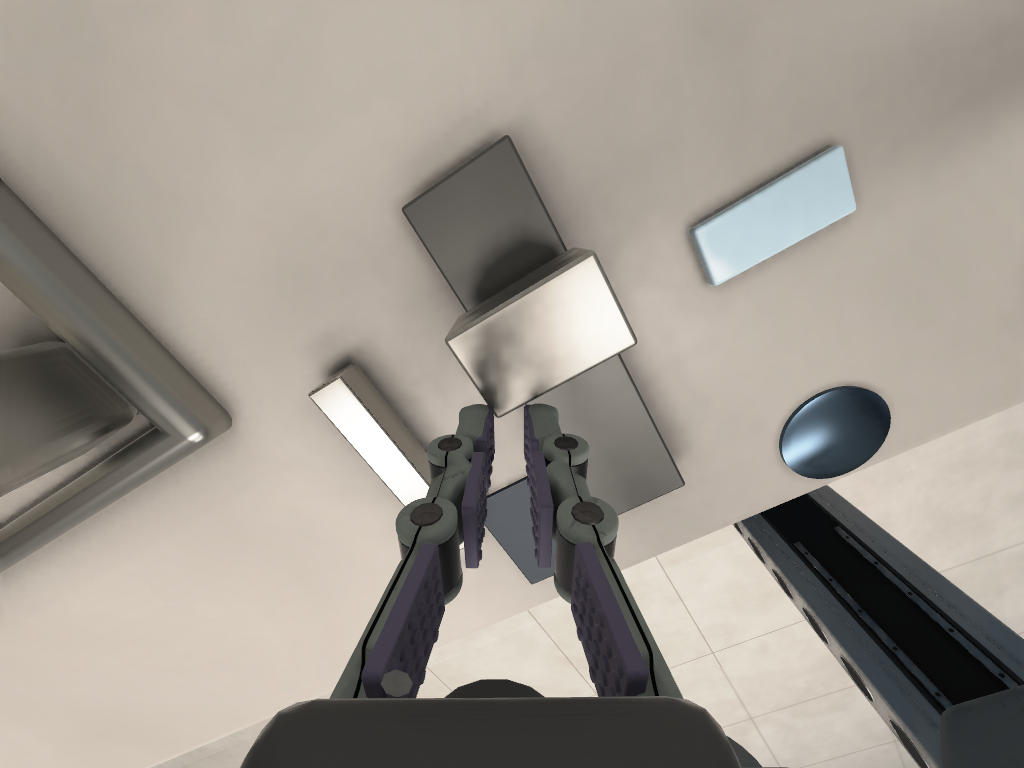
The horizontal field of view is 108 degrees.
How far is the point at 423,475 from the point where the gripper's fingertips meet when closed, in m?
0.113

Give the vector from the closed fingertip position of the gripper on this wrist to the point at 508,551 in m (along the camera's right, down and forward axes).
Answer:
(-0.001, 0.100, 0.142)

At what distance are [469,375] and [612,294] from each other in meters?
0.062

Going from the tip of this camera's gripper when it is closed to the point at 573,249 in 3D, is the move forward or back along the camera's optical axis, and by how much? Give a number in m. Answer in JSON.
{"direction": "forward", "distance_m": 0.019}

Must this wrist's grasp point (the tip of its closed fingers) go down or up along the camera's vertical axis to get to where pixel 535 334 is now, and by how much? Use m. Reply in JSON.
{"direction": "up", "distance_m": 0.044}

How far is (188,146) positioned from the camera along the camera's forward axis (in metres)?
0.185

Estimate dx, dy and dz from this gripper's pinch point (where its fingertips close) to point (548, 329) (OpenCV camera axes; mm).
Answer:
(15, -46, 2)

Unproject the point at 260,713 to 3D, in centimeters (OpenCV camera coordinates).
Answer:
(-24.0, 31.5, 35.7)

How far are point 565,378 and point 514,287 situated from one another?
4.4cm

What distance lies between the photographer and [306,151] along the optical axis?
7.32 inches

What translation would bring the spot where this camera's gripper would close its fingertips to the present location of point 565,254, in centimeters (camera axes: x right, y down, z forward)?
(2.4, -8.0, 2.0)

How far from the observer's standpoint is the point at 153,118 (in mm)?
180

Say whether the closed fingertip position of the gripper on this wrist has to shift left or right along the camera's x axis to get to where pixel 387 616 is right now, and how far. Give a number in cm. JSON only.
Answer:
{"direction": "left", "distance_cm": 2.2}

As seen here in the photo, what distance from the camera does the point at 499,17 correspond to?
0.548ft

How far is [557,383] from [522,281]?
0.153 ft

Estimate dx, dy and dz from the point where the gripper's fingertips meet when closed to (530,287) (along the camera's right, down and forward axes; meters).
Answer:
(0.008, -0.060, -0.003)

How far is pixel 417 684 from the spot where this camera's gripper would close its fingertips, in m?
0.074

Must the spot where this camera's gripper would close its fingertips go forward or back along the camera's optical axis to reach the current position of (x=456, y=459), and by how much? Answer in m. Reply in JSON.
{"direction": "back", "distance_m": 0.023}

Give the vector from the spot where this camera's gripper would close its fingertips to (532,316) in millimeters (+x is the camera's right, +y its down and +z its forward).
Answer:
(9, -50, 0)

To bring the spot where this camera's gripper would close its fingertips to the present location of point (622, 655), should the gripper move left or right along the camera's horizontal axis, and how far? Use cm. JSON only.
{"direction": "right", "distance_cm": 1.9}
